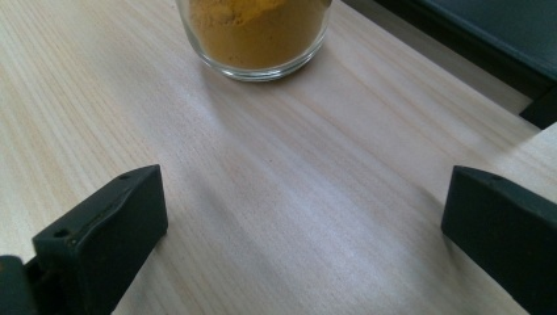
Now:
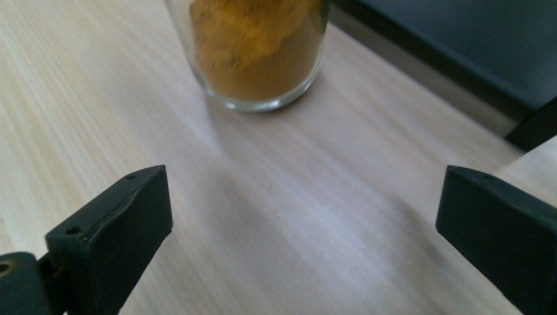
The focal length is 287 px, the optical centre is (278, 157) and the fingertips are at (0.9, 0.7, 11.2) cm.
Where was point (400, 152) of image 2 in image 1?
[409, 127]
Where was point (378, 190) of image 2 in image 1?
[387, 166]
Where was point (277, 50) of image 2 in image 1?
[282, 4]
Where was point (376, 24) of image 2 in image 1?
out of view
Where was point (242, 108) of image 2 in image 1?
[239, 77]
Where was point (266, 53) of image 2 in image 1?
[269, 6]
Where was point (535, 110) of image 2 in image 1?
[553, 84]
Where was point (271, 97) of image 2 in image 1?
[271, 66]
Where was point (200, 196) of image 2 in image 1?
[193, 168]
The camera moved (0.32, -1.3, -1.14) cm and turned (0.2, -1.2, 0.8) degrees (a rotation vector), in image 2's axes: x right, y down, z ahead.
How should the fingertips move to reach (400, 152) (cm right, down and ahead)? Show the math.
Same point in image 1: (409, 127)
Lens distortion: small
With the camera's turn undone = (409, 127) rotated by (-0.2, 1.2, -0.8) degrees = (416, 126)
Shift in y = 126 - 152 = -26 px
Pixels from centre = 126 - 157 = -31 px
Depth = (focal length × move down - pixels from centre × move ahead) / shift = (287 × (-1.3) - (-31) × (-1.14)) / (-26) = (-373.1 - 35.34) / (-26) = -408.44 / (-26) = 15.7 cm
Right of the camera = (x - centre x) × depth / focal length = (400 - 278) × 15.7 / 287 = 6.7 cm
Down from the camera = (y - centre y) × depth / focal length = (152 - 157) × 15.7 / 287 = -0.3 cm
Offset = (right, down, depth) - fingertips = (6.7, -0.3, 15.7) - (0.9, 0.7, 11.2) = (5.8, -1.0, 4.5) cm
Between the fingers? no
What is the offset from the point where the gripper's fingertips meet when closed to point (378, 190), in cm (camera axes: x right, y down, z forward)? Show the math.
Same point in image 1: (387, 166)
Lens distortion: small
With the camera's turn undone = (387, 166) rotated by (-0.2, 1.2, -0.8) degrees = (394, 166)
Shift in y = 166 - 190 = -24 px
Pixels from centre = 166 - 157 = 9 px
Depth = (focal length × move down - pixels from centre × move ahead) / shift = (287 × (-1.3) - 9 × (-1.14)) / (-24) = (-373.1 - (-10.26)) / (-24) = -362.84 / (-24) = 15.1 cm
Right of the camera = (x - centre x) × depth / focal length = (378 - 278) × 15.1 / 287 = 5.3 cm
Down from the camera = (y - centre y) × depth / focal length = (190 - 157) × 15.1 / 287 = 1.7 cm
Offset = (right, down, depth) - fingertips = (5.3, 1.7, 15.1) - (0.9, 0.7, 11.2) = (4.4, 1.0, 3.9) cm
Between the fingers? no
